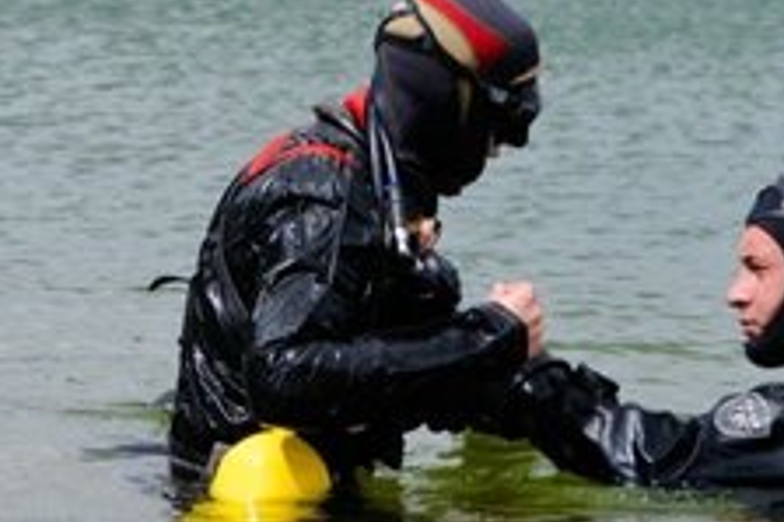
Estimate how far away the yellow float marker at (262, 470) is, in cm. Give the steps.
Opposite edges: (209, 481), (332, 479)
Actual span parallel to the image plane ≈ 32.1 cm
Apparent span = √((332 - 209)² + (481 - 479)²) = 123 px
Focal length ≈ 3940 px
Depth = focal length · actual span / apparent span = 3940 · 32.1 / 123 = 1028.2 cm
